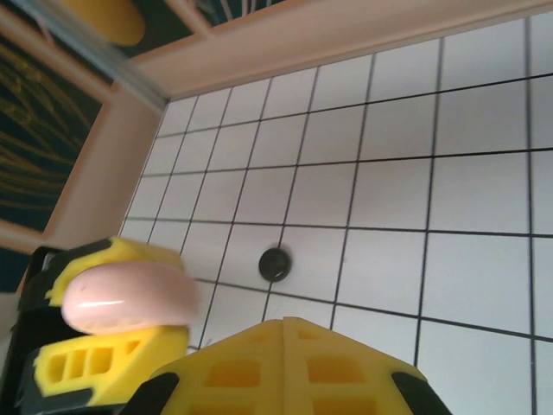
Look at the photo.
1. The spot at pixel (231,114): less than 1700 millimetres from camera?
yes
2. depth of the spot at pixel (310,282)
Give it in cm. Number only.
45
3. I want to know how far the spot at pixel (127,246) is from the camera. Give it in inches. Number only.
6
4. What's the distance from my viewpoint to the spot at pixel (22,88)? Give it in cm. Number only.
63
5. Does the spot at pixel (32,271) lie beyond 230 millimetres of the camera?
no
